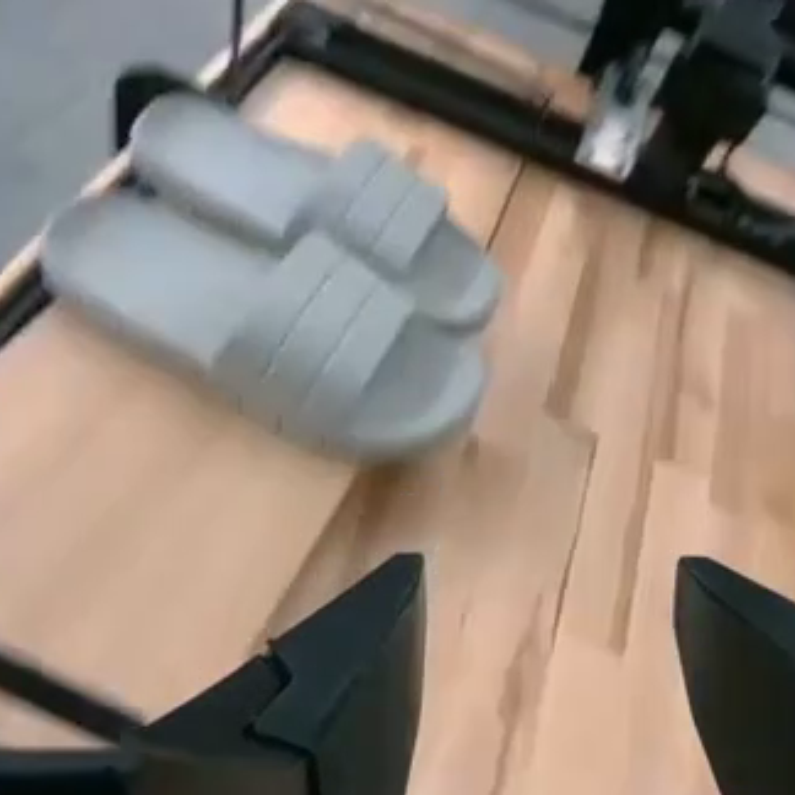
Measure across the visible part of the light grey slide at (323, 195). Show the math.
Physical size ≈ 25.2 cm
Opposite edges: (141, 115), (500, 274)
Size in pixels = √((500 - 141)² + (274 - 115)²) = 393 px
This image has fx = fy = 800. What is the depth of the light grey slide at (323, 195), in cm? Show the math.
Depth = focal length × physical size / size in pixels = 800 × 25.2 / 393 = 51.3 cm
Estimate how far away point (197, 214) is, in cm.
49.9
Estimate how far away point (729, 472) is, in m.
0.588
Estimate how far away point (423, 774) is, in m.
0.409
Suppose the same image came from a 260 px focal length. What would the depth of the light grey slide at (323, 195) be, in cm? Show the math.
Depth = focal length × physical size / size in pixels = 260 × 25.2 / 393 = 16.7 cm
